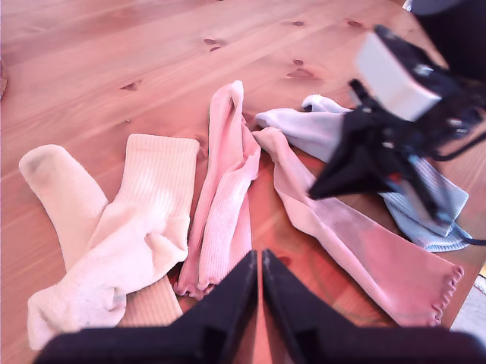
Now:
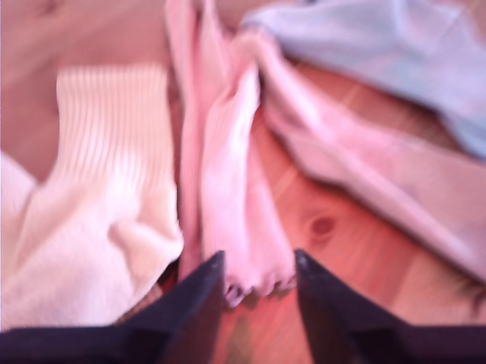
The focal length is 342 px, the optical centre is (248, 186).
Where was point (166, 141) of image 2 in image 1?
[190, 188]
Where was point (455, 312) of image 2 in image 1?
hidden
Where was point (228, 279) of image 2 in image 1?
[209, 279]
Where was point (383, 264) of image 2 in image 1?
[320, 295]
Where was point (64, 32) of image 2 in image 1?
[136, 105]
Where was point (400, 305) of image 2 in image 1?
hidden
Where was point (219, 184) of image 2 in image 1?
[218, 221]
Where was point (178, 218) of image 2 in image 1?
[187, 238]
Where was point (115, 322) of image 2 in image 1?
[140, 290]
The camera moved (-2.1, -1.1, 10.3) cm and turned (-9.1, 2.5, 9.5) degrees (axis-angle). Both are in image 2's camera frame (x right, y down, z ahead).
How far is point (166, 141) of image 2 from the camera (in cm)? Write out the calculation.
Match in image 1: (190, 188)
Lens distortion: small
Corrected for the turn = (190, 188) rotated by (9.1, -2.5, -9.5) degrees = (171, 144)
Parallax in x = 171 - 166 = 5 px, too small to triangulate
Depth ~ 20.6 cm
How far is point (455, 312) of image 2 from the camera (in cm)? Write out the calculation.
Match in image 1: hidden, so can't triangulate
Depth ~ 19.6 cm
